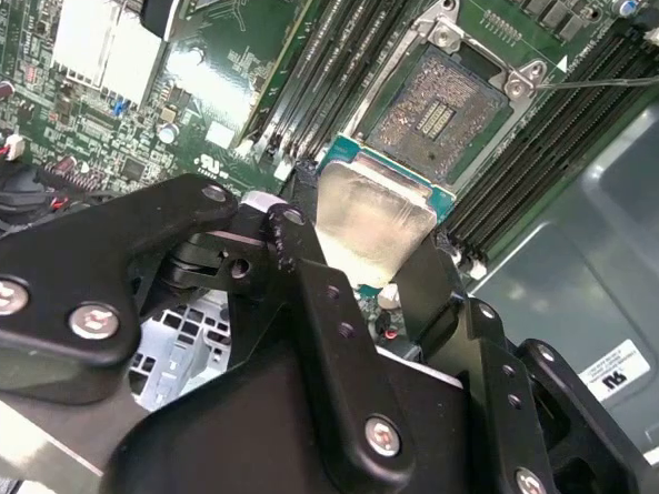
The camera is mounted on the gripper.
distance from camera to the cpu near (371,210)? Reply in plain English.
About 14.4 cm.
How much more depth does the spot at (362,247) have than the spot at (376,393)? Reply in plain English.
It's 8.4 cm deeper.
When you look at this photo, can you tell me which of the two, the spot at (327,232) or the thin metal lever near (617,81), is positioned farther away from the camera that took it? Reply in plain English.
The thin metal lever near (617,81) is deeper.
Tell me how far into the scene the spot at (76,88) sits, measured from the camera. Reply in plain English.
About 23.0 cm from the camera.
